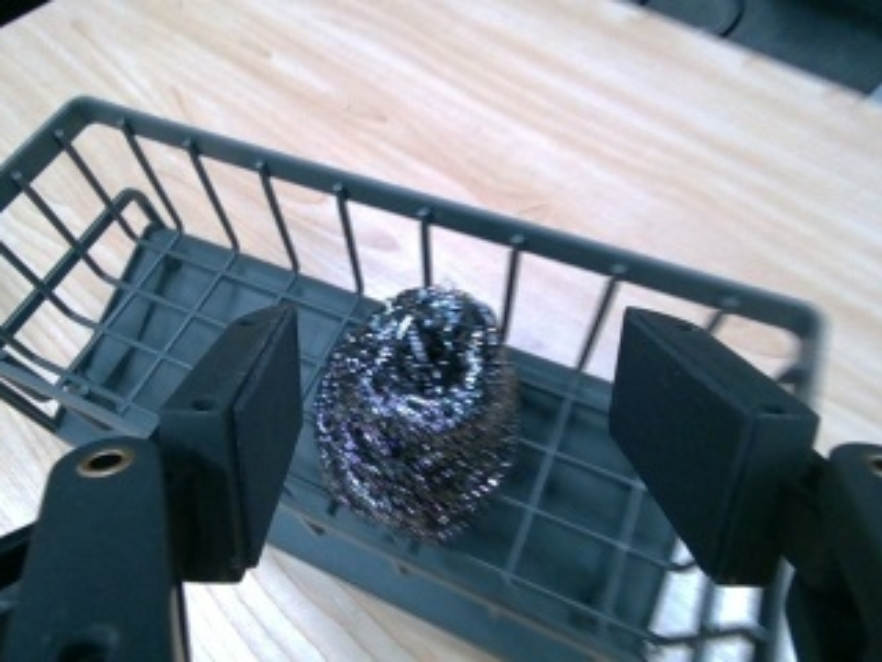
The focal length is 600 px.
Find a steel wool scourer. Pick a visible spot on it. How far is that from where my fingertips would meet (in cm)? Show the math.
Where the fingertips would meet: at (457, 365), depth ~ 11.2 cm
Steel wool scourer: at (420, 415), depth ~ 13.5 cm
Forward = object depth - fingertip depth = 13.5 - 11.2 = 2.3 cm
Right of the fingertips ~ -0.6 cm
Down from the fingertips ~ 1.2 cm
Straight-line distance = sqrt(forward**2 + right**2 + down**2) = sqrt(2.3**2 + (-0.6)**2 + 1.2**2) = 2.7 cm
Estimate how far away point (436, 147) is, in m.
0.321
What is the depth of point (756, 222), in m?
0.280
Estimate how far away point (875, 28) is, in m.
1.353
